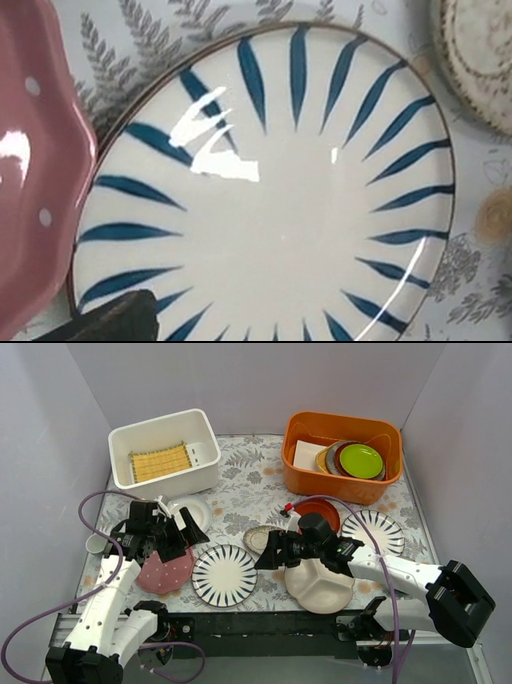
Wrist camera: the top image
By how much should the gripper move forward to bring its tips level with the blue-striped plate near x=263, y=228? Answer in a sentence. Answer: The forward offset of the blue-striped plate near x=263, y=228 from the gripper's fingertips along the gripper's pointing direction is 10.6 centimeters.
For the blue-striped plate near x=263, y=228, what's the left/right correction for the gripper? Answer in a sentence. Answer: The lateral move that lines the hand up with the blue-striped plate near x=263, y=228 is 3.6 centimeters to the left.
